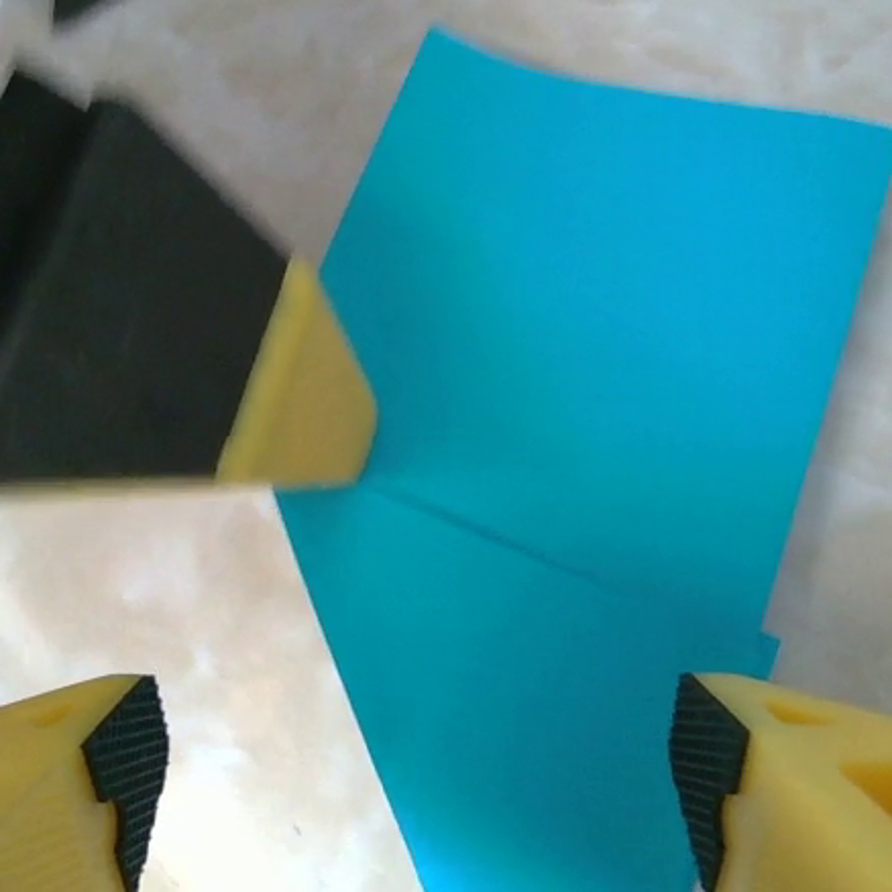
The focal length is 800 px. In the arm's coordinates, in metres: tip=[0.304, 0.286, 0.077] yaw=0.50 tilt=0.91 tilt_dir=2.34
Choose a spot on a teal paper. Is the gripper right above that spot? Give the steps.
Teal paper: at (512, 683)
Going straight down, the gripper lands at: (528, 731)
Error right in the image ≈ -0.002 m
Error up in the image ≈ 0.008 m
Image right, in the arm's axes = (cos(yaw), sin(yaw)) = (cos(0.50), sin(0.50)) = (0.878, 0.479)
Image up, in the arm's axes = (-sin(yaw), cos(yaw)) = (-0.479, 0.878)
Move = error right × image right + error up × image up = -0.002 × (0.878, 0.479) + 0.008 × (-0.479, 0.878) = (-0.006, 0.006) m
Target = tip + move = (0.304, 0.286) + (-0.006, 0.006) = (0.298, 0.292) m
Distance to move = √((-0.006)² + 0.006²) = 0.008 m
Lined up (within 0.02 m)? 0.008 < 0.02, so yes
